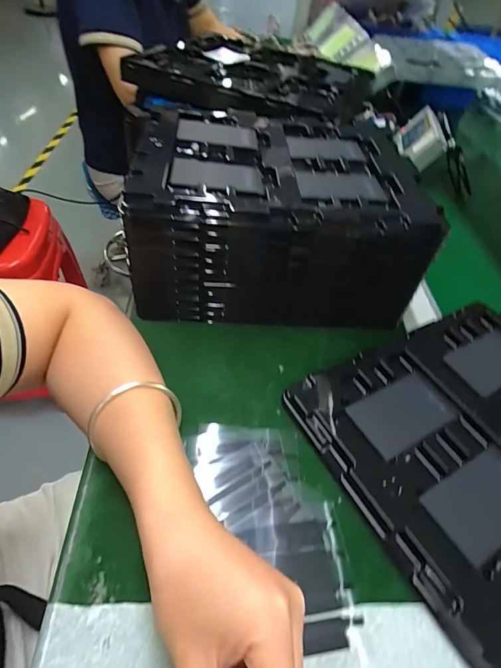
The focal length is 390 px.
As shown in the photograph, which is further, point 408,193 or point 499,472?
point 408,193

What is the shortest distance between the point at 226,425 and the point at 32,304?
178 millimetres

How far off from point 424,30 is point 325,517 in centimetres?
141.1

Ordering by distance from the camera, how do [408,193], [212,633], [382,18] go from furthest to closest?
[382,18], [408,193], [212,633]

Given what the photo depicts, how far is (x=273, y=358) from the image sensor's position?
374 millimetres

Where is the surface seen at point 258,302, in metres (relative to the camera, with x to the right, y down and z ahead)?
(0.008, -0.031, 0.383)

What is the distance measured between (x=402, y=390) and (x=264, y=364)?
127 mm

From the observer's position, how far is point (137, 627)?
0.229 m

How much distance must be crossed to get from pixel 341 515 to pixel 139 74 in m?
0.622

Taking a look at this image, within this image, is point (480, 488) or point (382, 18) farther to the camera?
point (382, 18)

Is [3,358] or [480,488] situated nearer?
[3,358]

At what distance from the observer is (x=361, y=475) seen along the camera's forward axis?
28.7cm

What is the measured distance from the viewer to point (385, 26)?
1104 mm

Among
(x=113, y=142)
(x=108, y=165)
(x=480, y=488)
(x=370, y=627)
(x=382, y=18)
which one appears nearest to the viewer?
(x=370, y=627)

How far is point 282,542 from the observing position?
26.8 centimetres

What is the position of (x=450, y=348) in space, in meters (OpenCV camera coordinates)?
(0.203, 0.015, 0.394)

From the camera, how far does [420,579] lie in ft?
0.824

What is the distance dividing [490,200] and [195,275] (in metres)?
1.167

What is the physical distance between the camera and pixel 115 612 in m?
0.233

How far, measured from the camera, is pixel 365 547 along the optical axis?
0.272 m

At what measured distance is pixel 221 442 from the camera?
0.311 m

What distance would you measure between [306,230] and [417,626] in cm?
28.8

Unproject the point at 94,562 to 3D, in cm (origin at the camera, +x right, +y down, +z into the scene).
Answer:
(-10.0, 14.7, 24.8)
